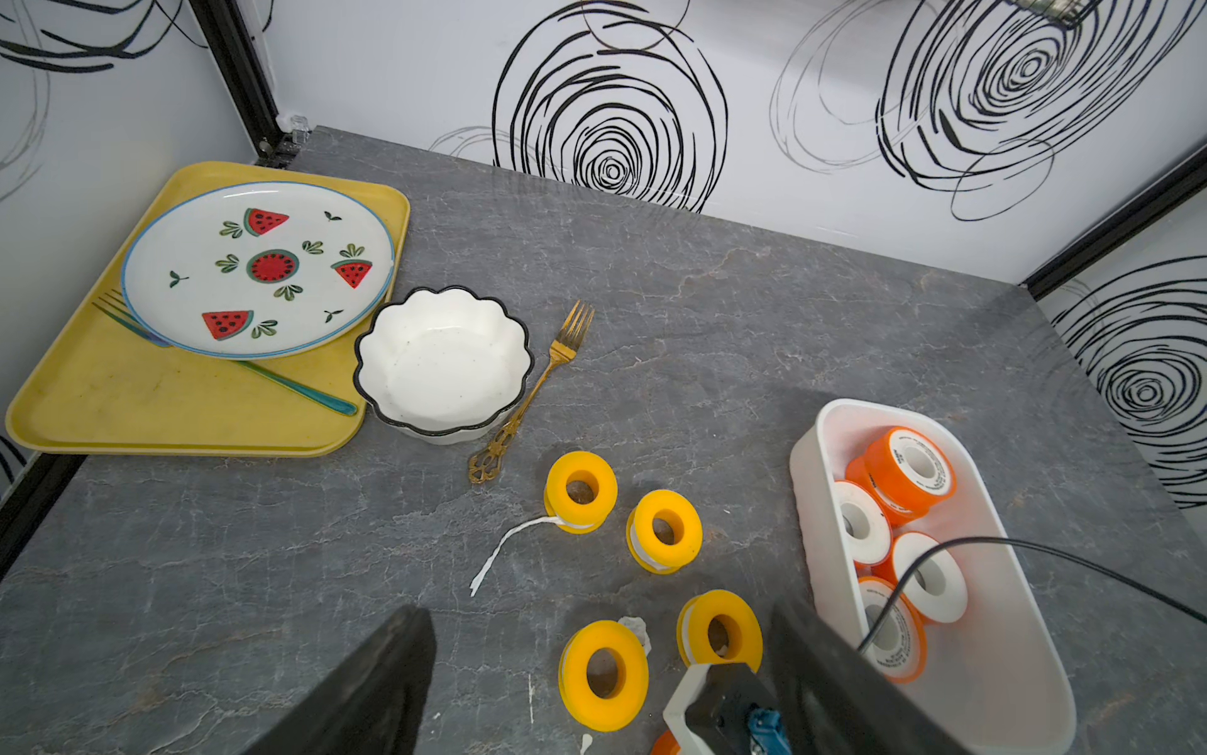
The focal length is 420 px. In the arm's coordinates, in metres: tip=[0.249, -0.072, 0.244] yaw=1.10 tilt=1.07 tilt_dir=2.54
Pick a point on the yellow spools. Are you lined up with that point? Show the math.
Yellow spools: at (664, 539)
Going straight down, the gripper lands at: (518, 659)
Gap right in the image ≈ 0.114 m
Gap up in the image ≈ 0.083 m
Image right, in the arm's axes = (cos(yaw), sin(yaw)) = (cos(1.10), sin(1.10)) = (0.454, 0.891)
Image up, in the arm's axes = (-sin(yaw), cos(yaw)) = (-0.891, 0.454)
Move = gap right * image right + gap up * image up = 0.114 * (0.454, 0.891) + 0.083 * (-0.891, 0.454) = (-0.022, 0.139) m
New position = tip + move = (0.249, -0.072) + (-0.022, 0.139) = (0.227, 0.067) m
Length of the move = sqrt((-0.022)^2 + 0.139^2) = 0.141 m
Lined up (within 0.02 m)? 0.141 >= 0.02, so no
